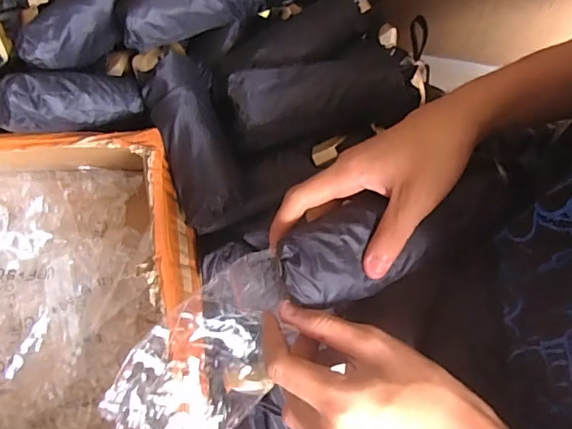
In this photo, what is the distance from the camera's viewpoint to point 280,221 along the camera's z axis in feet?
1.075

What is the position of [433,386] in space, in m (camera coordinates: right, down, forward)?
(0.081, 0.095, 0.277)

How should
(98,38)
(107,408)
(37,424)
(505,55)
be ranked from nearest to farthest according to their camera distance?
(107,408), (98,38), (37,424), (505,55)

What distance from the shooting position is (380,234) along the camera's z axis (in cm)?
31.7

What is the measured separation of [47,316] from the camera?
0.552 metres

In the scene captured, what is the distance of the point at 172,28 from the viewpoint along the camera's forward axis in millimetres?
452

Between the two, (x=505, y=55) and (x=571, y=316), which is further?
(x=505, y=55)

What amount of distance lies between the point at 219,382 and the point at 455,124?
0.248 metres

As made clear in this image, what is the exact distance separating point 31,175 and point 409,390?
49.8 cm

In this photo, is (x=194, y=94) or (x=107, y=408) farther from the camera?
(x=194, y=94)

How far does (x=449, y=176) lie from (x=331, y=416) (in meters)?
0.157

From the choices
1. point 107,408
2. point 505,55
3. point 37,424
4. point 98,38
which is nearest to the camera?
point 107,408

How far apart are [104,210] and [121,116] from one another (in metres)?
0.177

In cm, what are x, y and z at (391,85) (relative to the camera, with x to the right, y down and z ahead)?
(9.1, -11.2, 43.2)

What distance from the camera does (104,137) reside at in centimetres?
44.0

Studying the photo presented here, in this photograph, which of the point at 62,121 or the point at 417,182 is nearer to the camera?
the point at 417,182

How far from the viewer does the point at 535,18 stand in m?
0.538

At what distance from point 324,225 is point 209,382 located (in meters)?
0.155

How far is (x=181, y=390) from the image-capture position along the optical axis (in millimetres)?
368

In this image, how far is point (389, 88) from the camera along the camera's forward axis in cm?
43.2

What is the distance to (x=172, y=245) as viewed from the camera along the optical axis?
434 mm

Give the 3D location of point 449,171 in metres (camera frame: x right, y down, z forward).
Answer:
(0.100, -0.026, 0.307)

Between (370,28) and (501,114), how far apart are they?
8.56 inches
